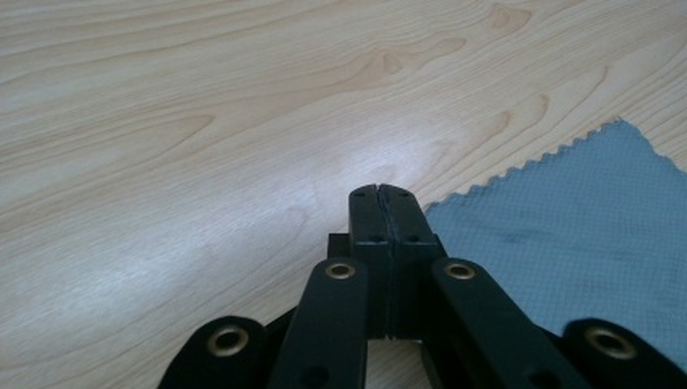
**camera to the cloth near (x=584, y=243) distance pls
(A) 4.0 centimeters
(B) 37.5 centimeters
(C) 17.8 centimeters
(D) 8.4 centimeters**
C

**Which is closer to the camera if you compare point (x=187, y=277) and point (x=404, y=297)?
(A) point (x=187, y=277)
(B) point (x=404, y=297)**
B

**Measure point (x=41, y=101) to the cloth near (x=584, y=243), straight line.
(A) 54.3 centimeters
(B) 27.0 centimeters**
B

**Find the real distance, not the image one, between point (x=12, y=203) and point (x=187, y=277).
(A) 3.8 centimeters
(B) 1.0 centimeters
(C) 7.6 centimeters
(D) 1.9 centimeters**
C

